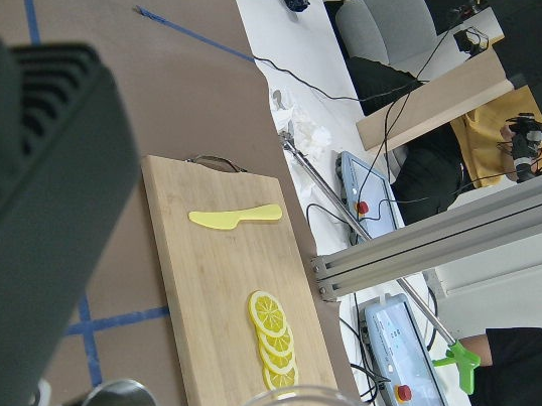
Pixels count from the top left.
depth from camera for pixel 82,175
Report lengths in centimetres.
8.3 centimetres
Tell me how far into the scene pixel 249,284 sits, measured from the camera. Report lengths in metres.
0.558 metres
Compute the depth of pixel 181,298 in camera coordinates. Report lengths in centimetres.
47.1 centimetres
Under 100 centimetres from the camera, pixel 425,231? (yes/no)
Yes
